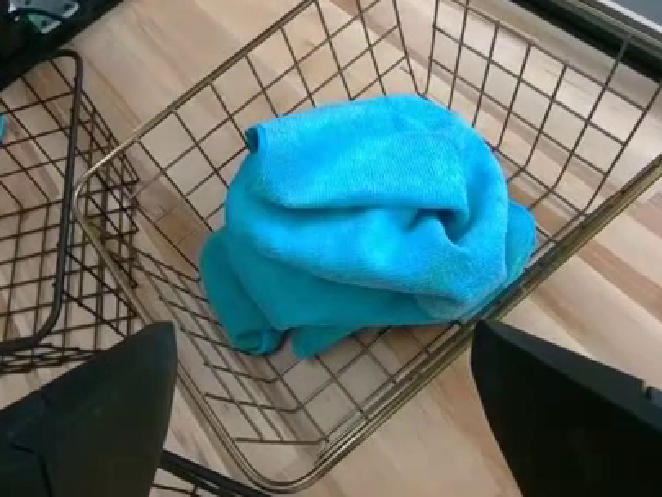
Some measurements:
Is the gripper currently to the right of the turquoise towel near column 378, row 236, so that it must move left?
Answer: No
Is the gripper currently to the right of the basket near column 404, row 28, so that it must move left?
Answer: No
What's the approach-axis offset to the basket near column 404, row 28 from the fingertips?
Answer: The gripper's remaining advance to be level with the basket near column 404, row 28 is 41.3 centimeters.
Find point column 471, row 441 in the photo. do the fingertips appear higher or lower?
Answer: In the photo, the fingertips appear higher than point column 471, row 441.
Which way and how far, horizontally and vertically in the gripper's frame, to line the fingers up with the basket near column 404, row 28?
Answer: In the end effector's frame, pointing the fingers straight at the basket near column 404, row 28 calls for a shift of 10.1 centimeters right and 7.8 centimeters up.
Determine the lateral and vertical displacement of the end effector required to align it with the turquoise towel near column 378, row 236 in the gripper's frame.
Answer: The alignment correction needed for the turquoise towel near column 378, row 236 in the tool frame is 4.4 centimeters right and 3.8 centimeters down.
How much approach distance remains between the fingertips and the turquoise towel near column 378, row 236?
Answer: The gripper's remaining advance to be level with the turquoise towel near column 378, row 236 is 18.2 centimeters.
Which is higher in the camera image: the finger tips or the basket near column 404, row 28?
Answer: In the camera image, the basket near column 404, row 28 appears higher than the finger tips.
